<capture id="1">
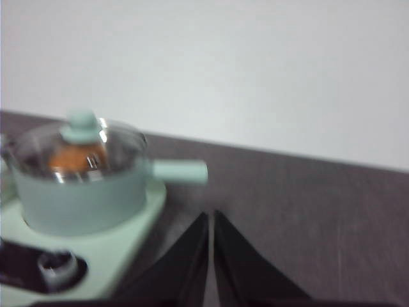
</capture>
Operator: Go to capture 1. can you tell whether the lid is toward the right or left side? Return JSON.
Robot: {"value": "left"}
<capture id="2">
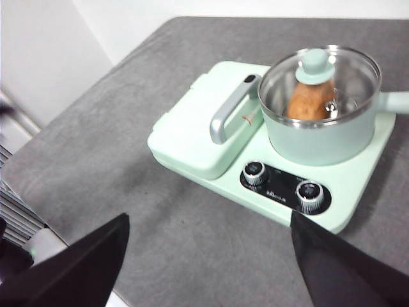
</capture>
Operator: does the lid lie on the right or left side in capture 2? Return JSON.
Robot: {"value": "right"}
